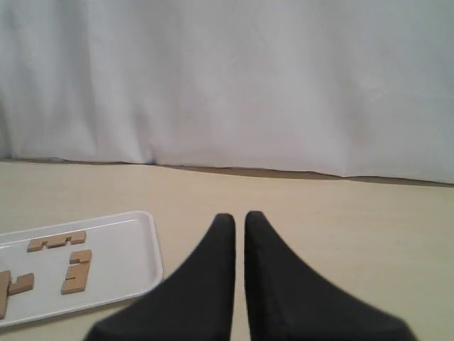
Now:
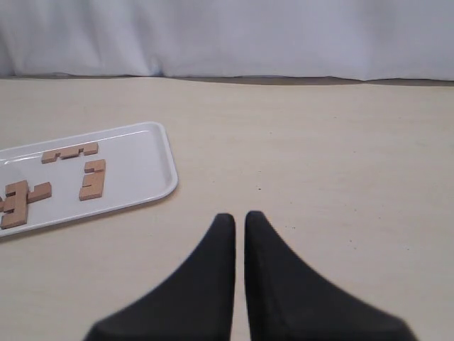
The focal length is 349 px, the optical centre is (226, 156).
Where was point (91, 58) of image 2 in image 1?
[88, 145]
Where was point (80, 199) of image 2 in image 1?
[62, 293]
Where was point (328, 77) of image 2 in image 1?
[311, 171]
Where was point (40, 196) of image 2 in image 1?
[21, 288]
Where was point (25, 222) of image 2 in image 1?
[3, 317]
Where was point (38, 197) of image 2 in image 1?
[19, 289]
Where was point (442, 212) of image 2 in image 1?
[423, 317]
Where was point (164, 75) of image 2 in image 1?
[157, 163]
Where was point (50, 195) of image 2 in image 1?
[31, 288]
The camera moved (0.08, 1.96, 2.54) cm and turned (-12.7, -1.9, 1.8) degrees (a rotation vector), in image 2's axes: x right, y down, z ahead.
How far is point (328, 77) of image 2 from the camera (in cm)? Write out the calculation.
Match in image 1: (311, 171)
Lens distortion: small
With the camera's turn undone = (311, 171) rotated by (12.7, 1.9, -1.8) degrees = (324, 90)
Disparity in y = 90 − 77 = 13 px
Pixels from centre = 90 − 156 = -66 px
Depth = (focal length × move down − pixels from centre × move ahead) ÷ disparity = (349 × 1.96 − (-66) × 2.54) ÷ 13 = (684.04 − (-167.64)) ÷ 13 = 851.68 ÷ 13 = 65.5 cm
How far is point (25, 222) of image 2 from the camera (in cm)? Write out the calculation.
Match in image 1: (3, 317)
Lens distortion: small
With the camera's turn undone = (3, 317) rotated by (12.7, 1.9, -1.8) degrees = (38, 234)
Disparity in x = 38 − 25 = 13 px
Pixels from centre = 38 − 226 = -188 px
Depth = (focal length × move right − pixels from centre × move ahead) ÷ disparity = (349 × 0.08 − (-188) × 2.54) ÷ 13 = (27.92 − (-477.52)) ÷ 13 = 505.44 ÷ 13 = 38.9 cm
